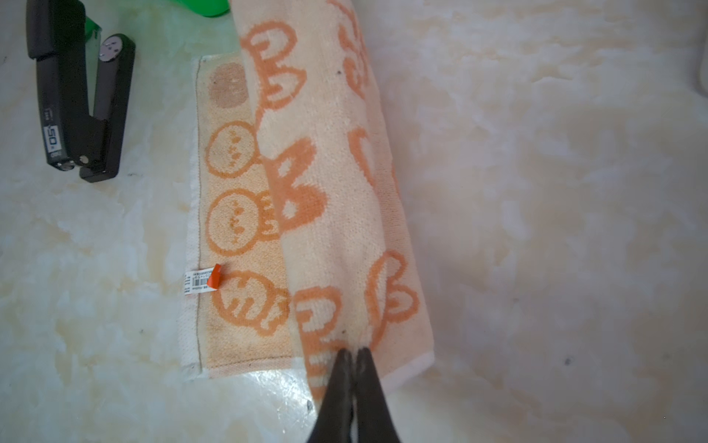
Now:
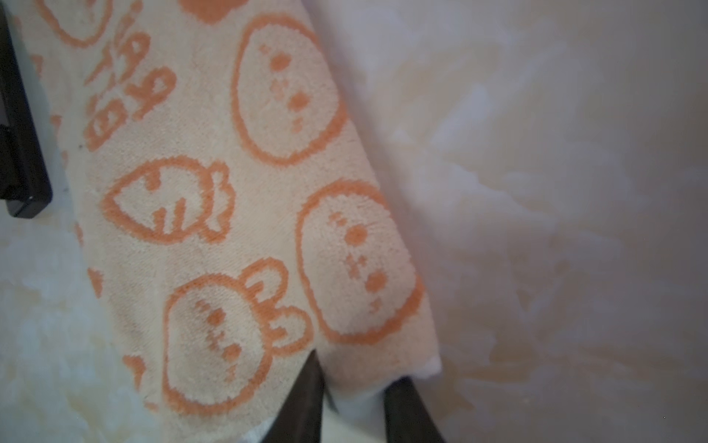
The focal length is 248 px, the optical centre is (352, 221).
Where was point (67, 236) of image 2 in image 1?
[118, 205]
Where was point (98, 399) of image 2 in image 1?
[85, 329]
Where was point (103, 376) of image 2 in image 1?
[100, 311]
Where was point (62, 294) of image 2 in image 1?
[93, 242]
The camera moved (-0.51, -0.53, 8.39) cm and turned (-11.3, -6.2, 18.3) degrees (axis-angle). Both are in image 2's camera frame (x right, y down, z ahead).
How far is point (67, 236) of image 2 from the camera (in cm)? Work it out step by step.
Same point in image 1: (118, 205)
Lens distortion: small
Corrected for the turn = (118, 205) rotated by (11.3, 6.2, -18.3) degrees = (162, 224)
Parallax in x = 162 - 67 = 95 px
Pixels from centre = 162 - 352 = -190 px
Depth = (focal length · move right - pixels from centre · move ahead) / parallax = (248 · (-0.51) - (-190) · 8.39) / 95 = (-126.48 - (-1594.1)) / 95 = 1467.62 / 95 = 15.4 cm
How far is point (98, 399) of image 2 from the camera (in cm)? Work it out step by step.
Same point in image 1: (85, 329)
Lens distortion: small, but non-square pixels can throw off triangulation
Depth ≈ 15.2 cm
